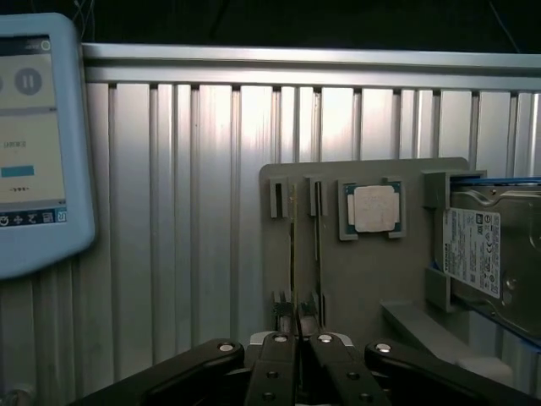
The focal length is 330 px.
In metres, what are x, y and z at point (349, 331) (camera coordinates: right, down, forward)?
(0.080, 0.124, 0.331)

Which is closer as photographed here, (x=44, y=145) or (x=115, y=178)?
(x=44, y=145)

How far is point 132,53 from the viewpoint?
0.315 metres

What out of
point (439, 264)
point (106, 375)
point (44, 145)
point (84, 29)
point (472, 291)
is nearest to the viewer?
point (472, 291)

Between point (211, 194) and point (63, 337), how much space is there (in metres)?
0.209

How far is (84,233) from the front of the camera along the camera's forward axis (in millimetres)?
293

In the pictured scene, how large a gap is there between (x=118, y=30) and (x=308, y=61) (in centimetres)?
105.2

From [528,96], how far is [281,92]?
9.83 inches

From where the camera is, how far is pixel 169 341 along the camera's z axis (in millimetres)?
334

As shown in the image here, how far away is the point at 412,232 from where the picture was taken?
1.072ft

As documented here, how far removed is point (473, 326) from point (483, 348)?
0.028 m

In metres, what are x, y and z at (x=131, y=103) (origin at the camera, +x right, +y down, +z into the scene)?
(-0.134, -0.100, 0.321)

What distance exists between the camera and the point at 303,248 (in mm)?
324

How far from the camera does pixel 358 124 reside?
32.9 centimetres

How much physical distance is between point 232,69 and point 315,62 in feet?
0.267

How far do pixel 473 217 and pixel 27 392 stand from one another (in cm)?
44.8

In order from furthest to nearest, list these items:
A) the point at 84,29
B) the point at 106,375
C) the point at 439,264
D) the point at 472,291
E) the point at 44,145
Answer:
the point at 84,29 → the point at 106,375 → the point at 439,264 → the point at 44,145 → the point at 472,291

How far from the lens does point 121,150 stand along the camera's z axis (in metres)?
0.323

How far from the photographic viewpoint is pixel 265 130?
32.6cm

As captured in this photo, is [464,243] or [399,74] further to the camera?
[399,74]

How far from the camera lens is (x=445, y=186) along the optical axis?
0.288 metres

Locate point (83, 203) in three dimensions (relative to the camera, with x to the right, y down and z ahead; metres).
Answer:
(-0.165, -0.003, 0.292)

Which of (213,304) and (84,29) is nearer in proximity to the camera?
(213,304)
